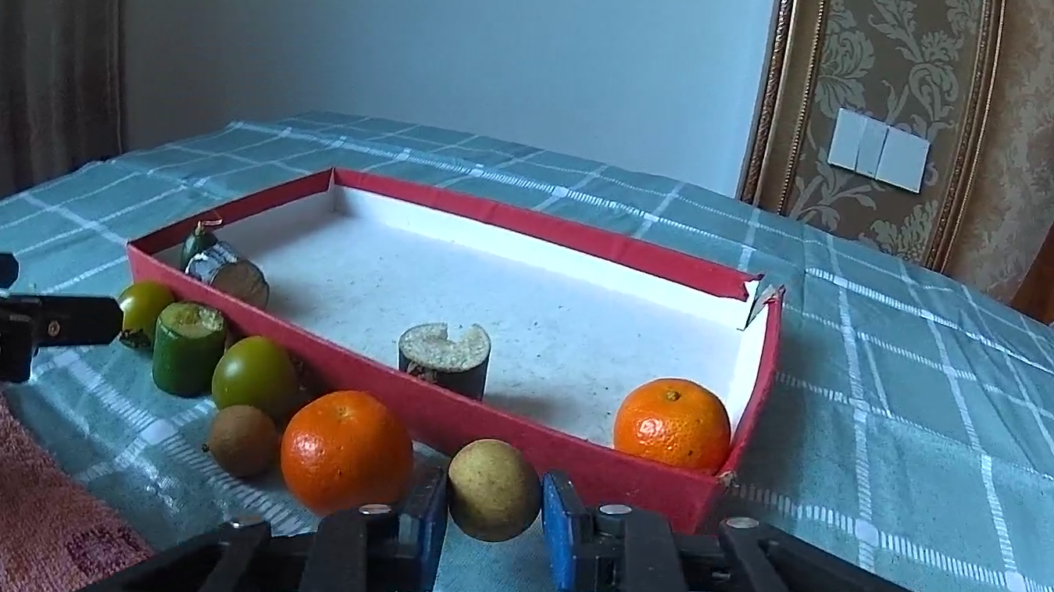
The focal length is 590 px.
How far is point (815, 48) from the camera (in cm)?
65.4
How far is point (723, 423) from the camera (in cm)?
19.2
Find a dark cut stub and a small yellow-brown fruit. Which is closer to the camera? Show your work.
Dark cut stub: at (443, 358), depth ≈ 21.1 cm
Small yellow-brown fruit: at (494, 488), depth ≈ 12.5 cm
Depths: 12.5 < 21.1
Closer: small yellow-brown fruit
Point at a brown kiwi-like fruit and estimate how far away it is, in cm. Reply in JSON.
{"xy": [244, 441], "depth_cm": 18.2}
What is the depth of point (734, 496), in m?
0.21
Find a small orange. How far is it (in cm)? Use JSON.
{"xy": [672, 424], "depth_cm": 19.1}
